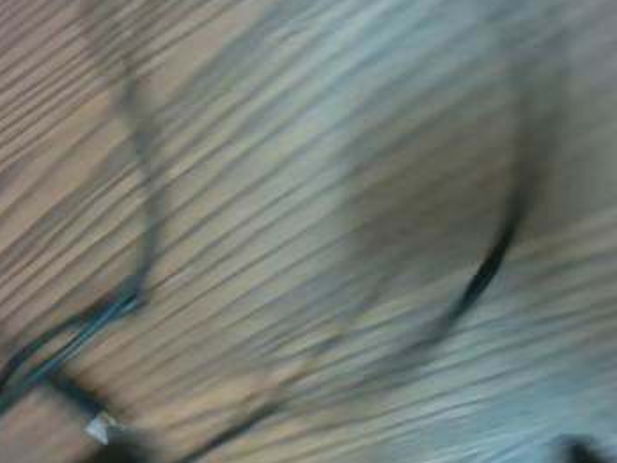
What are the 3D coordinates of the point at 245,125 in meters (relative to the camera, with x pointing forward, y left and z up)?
(0.219, 0.023, 0.040)

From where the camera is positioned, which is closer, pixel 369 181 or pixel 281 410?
pixel 369 181

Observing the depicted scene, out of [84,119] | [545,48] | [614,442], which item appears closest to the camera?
[545,48]

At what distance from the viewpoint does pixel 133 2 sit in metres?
0.22

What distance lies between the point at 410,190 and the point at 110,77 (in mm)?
123

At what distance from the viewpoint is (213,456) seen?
10.08 inches

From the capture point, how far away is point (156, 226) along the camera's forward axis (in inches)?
9.37

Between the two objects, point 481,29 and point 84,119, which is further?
point 84,119

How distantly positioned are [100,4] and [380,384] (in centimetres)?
18.1

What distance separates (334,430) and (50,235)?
145 millimetres

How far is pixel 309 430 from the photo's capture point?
0.791ft

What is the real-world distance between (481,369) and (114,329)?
0.509 ft

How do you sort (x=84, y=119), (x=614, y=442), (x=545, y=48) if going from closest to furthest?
(x=545, y=48) < (x=614, y=442) < (x=84, y=119)

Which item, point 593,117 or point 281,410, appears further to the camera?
point 281,410

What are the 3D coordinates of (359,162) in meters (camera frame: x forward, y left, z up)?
(0.211, -0.019, 0.025)

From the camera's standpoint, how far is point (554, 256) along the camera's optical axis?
0.20 metres

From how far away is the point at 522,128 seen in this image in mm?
194

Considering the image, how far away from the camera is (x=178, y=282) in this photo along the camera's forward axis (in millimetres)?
241

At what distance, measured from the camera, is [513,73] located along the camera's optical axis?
0.627 ft

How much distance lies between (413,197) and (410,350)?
0.06 metres

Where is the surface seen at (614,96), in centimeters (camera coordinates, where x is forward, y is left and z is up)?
(18.4, -10.2, 4.5)

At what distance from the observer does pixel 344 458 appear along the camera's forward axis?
0.786 feet

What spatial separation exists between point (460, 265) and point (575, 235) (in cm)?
4.2
